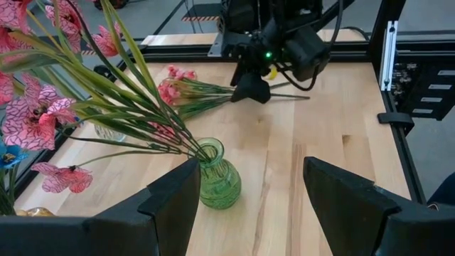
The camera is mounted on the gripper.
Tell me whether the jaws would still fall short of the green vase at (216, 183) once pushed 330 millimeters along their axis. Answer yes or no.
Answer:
No
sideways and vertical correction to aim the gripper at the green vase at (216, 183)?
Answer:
30 millimeters left / 131 millimeters down
